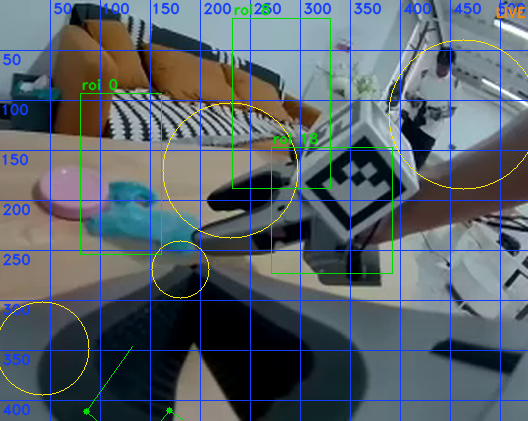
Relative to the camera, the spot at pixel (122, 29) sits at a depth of 0.843 meters.
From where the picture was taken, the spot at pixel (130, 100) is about 0.785 meters away.
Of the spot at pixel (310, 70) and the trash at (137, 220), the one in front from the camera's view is the trash at (137, 220).
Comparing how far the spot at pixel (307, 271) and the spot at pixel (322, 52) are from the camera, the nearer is the spot at pixel (307, 271).
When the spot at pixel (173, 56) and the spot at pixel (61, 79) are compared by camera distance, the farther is the spot at pixel (173, 56).
